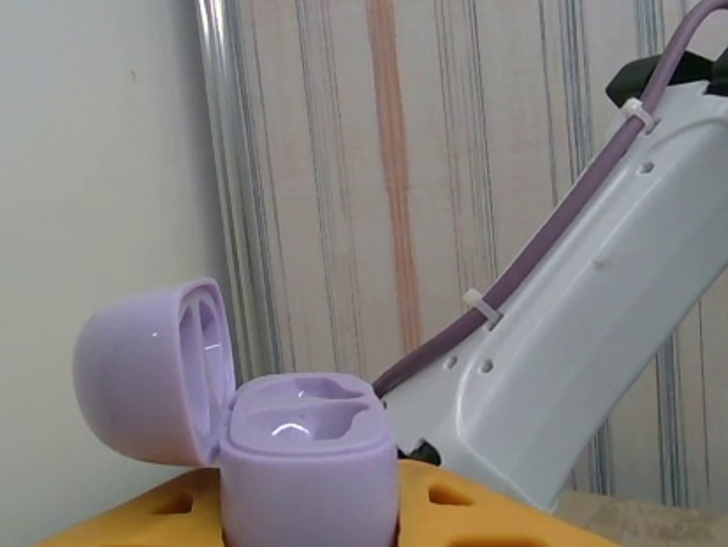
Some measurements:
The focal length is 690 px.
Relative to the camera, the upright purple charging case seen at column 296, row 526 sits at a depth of 0.070 metres.
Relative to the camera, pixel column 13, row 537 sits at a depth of 0.757 metres.
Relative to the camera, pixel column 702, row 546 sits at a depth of 0.645 metres.
